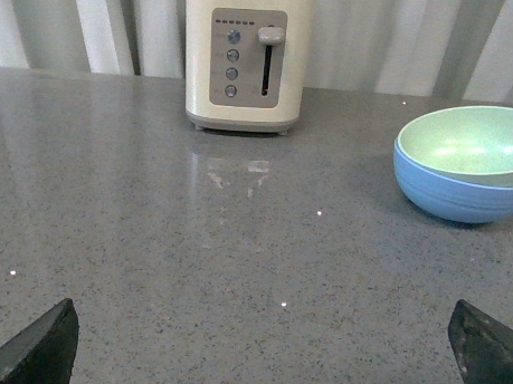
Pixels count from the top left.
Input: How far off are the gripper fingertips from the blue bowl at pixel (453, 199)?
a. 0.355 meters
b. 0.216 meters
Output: a
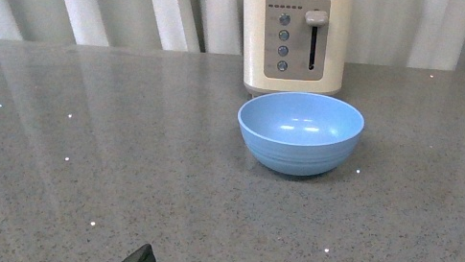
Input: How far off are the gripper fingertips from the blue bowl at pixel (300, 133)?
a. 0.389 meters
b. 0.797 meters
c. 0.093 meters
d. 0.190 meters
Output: a
